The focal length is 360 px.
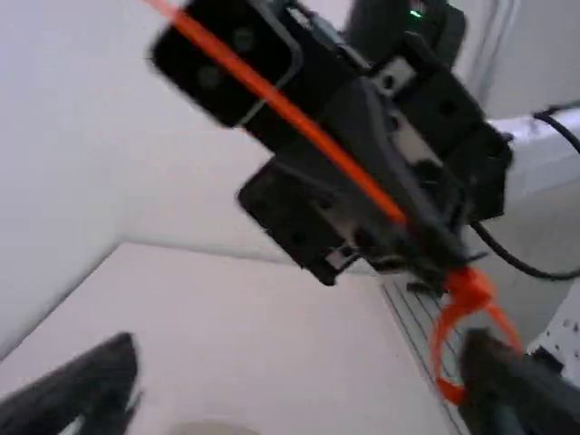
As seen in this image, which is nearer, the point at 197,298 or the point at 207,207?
the point at 197,298

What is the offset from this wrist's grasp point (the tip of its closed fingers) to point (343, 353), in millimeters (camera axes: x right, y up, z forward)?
(85, -212, 558)

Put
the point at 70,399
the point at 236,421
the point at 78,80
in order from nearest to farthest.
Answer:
1. the point at 70,399
2. the point at 236,421
3. the point at 78,80

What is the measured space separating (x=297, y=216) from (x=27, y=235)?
58.6 centimetres

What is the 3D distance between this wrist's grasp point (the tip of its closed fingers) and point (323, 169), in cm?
5.3

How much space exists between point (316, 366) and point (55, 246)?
1.688 ft

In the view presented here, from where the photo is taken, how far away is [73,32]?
60.6 cm

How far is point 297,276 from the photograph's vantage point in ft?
2.944

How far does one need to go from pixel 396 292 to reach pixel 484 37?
1.995 ft

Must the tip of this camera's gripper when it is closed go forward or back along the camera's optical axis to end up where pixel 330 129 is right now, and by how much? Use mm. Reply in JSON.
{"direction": "forward", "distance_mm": 29}

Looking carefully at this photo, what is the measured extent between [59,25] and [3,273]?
0.398 m

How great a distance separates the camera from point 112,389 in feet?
0.264

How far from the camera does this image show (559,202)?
87.1 centimetres

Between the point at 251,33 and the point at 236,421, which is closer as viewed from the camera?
the point at 251,33

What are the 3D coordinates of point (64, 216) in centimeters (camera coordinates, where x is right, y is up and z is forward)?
(-43.2, 0.9, 64.9)

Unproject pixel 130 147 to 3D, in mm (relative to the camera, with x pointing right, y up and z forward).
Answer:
(-396, 175, 836)

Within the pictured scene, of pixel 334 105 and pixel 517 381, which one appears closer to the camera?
pixel 517 381

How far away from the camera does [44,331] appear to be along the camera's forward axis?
575 mm

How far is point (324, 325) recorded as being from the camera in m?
0.726

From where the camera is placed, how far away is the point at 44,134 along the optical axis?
564mm

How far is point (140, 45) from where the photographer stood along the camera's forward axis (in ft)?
2.500

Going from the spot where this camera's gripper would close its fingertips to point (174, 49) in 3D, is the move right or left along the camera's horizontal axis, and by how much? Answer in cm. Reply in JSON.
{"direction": "left", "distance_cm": 4.4}

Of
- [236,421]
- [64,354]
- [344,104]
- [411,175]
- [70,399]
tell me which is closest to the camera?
[70,399]

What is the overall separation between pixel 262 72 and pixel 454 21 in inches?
6.01

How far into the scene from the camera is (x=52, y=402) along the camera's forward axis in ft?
0.203

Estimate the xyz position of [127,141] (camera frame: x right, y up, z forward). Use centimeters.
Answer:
(-40.3, 18.7, 83.1)

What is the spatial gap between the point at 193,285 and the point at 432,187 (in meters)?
0.724
